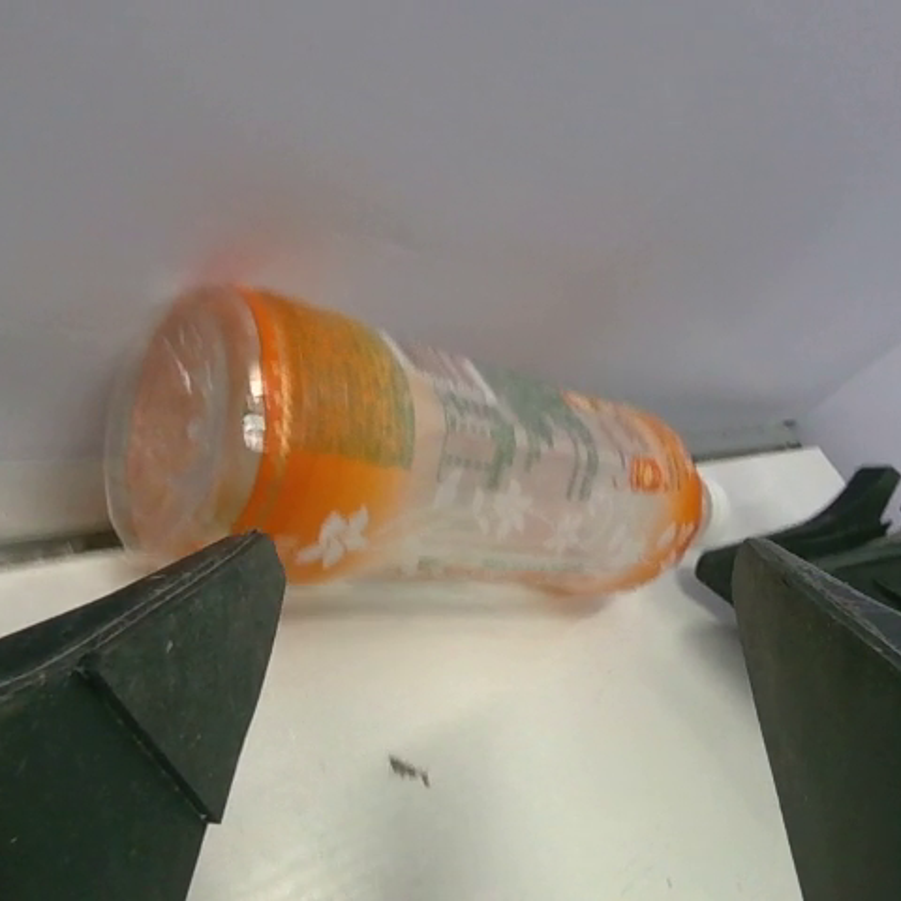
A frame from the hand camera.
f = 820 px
Prompt: Which way is the bottle from the gripper, left or right?
Response: left

Prompt: Along the approach direction, how far must the gripper still advance to reach the bottle? Give it in centimeters.
Response: 3.1 cm

